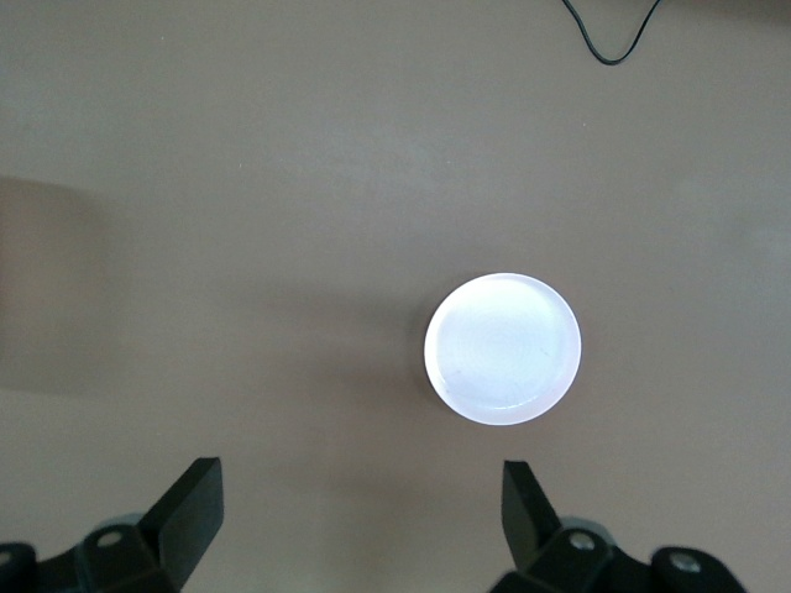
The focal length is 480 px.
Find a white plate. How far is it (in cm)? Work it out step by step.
Position in the image: (503, 342)
Opposite edges: (424, 349), (580, 349)
Span in pixels = 580 - 424 = 156 px
Physical span ≈ 18.4 cm
Distance = focal length · physical span / span in pixels = 480 · 18.4 / 156 = 56.6 cm
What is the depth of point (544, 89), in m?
0.541
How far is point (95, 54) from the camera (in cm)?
54.1
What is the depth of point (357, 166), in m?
0.555
